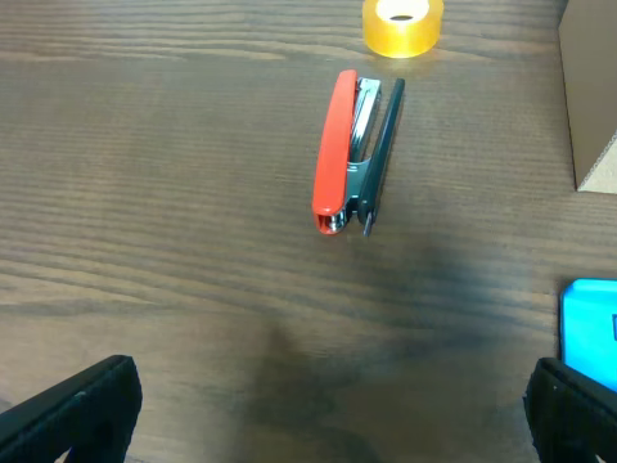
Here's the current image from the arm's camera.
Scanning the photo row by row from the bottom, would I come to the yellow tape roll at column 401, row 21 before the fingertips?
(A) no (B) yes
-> A
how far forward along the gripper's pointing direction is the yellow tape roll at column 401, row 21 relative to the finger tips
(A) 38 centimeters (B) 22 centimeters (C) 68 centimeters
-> B
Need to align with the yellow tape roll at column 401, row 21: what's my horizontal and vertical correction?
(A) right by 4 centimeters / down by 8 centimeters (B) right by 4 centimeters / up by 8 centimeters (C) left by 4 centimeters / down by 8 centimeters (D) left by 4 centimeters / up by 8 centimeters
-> B
